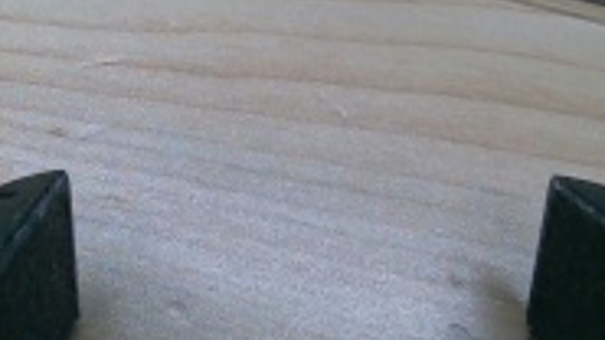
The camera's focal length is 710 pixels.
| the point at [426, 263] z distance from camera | 11 centimeters |
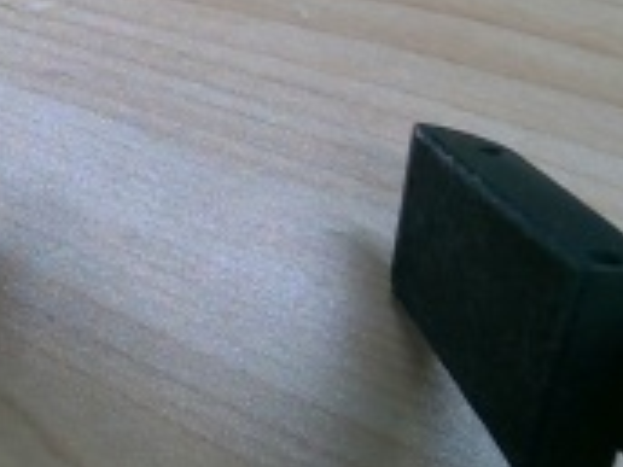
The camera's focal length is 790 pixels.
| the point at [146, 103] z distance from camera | 12 centimeters |
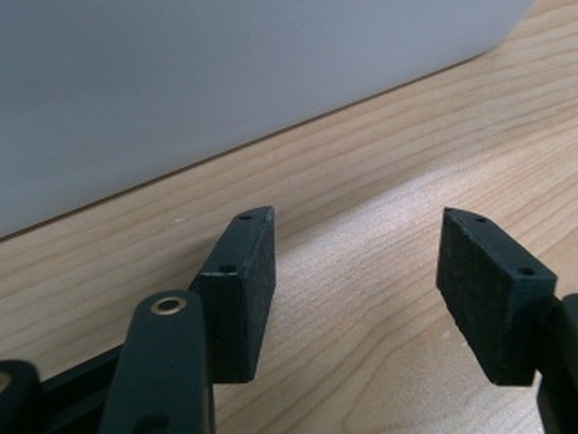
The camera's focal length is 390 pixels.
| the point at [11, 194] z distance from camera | 10 centimeters |
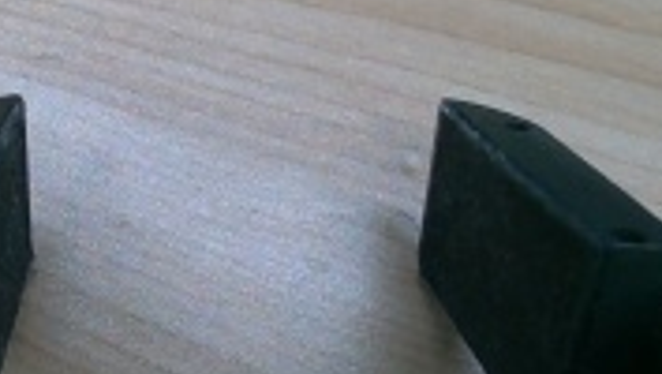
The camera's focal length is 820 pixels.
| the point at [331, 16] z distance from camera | 13 centimeters |
